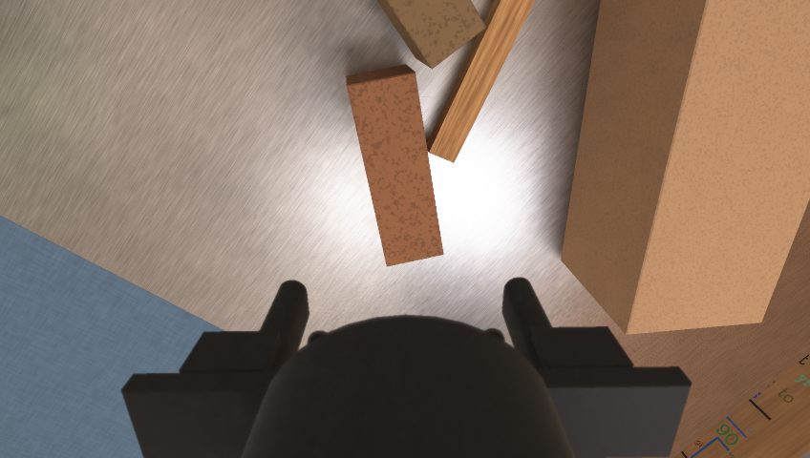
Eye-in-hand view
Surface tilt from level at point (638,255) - 90°
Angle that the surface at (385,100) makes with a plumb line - 90°
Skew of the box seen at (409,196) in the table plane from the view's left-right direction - 80°
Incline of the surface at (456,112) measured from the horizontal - 0°
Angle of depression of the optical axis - 64°
